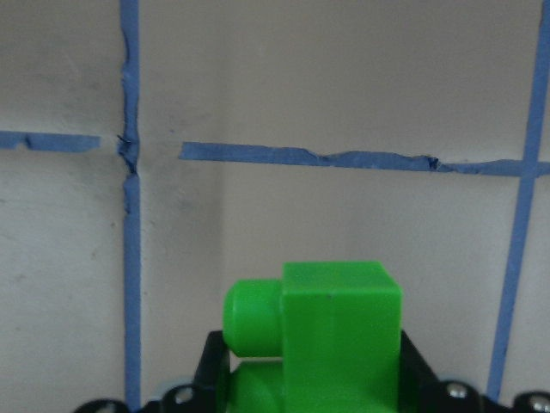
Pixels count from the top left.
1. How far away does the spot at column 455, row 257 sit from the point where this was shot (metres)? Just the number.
0.25
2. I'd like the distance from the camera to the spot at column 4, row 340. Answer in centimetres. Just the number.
25
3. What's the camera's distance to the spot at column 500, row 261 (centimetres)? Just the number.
25
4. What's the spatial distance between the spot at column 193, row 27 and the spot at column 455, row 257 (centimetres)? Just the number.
21
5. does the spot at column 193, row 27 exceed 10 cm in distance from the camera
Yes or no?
Yes
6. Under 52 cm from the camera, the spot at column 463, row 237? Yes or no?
Yes
